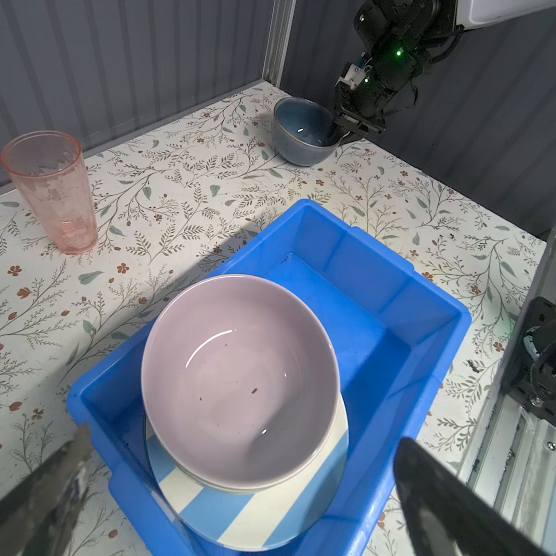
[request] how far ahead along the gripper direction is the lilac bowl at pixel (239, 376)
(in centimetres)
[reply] It's 15.9 centimetres.
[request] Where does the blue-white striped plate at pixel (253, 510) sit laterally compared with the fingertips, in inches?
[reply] About 0.7 inches to the right.
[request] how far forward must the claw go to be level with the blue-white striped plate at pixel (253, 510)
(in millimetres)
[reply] That'd be 98 millimetres.
